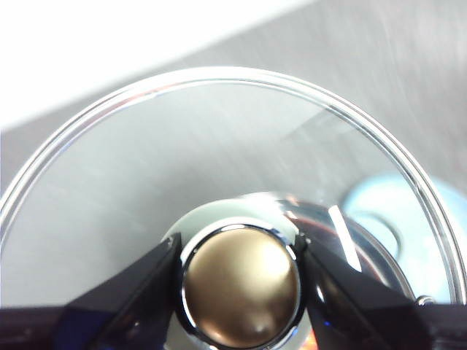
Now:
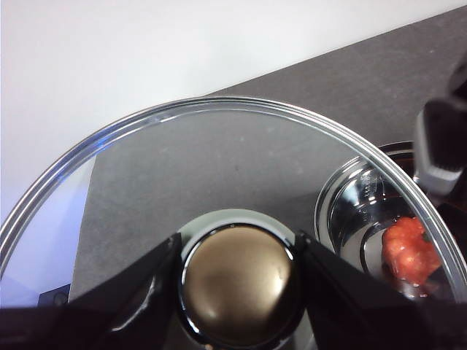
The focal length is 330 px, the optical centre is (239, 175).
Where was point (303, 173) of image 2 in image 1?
[140, 225]
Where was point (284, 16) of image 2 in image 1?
[86, 22]
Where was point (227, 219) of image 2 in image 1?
moved
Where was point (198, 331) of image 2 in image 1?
moved
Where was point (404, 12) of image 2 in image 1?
[228, 17]
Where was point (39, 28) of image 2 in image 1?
out of view
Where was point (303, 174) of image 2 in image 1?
[140, 227]
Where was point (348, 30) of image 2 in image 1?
[171, 37]
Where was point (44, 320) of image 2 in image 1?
on the gripper
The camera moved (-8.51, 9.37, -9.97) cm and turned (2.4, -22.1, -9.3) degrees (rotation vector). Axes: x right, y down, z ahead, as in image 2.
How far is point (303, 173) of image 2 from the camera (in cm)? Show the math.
In image 1: (140, 225)
Lens distortion: small
With the camera's turn undone = (140, 225) rotated by (-2.4, 22.1, 9.3) degrees = (262, 231)
Disparity in y = 231 - 173 = 58 px
Pixels from centre = 231 - 175 = 56 px
Depth = (focal length · move down - pixels from centre · move ahead) / disparity = (330 · 9.37 - 56 · (-9.97)) / 58 = (3092.1 - (-558.32)) / 58 = 3650.42 / 58 = 62.9 cm
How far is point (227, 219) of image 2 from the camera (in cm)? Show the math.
In image 1: it moved, so can't triangulate
Depth ≈ 11.7 cm
